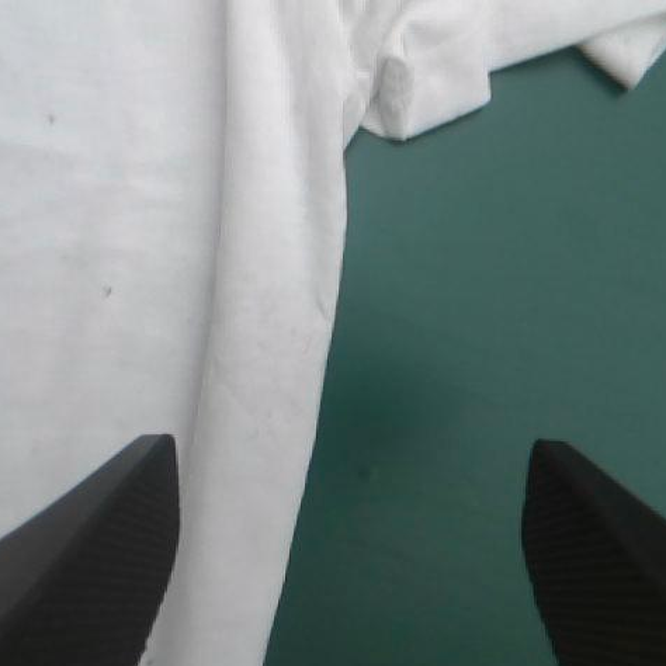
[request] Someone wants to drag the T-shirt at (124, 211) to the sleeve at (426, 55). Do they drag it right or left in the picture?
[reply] right
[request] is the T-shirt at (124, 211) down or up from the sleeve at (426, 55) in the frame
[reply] down
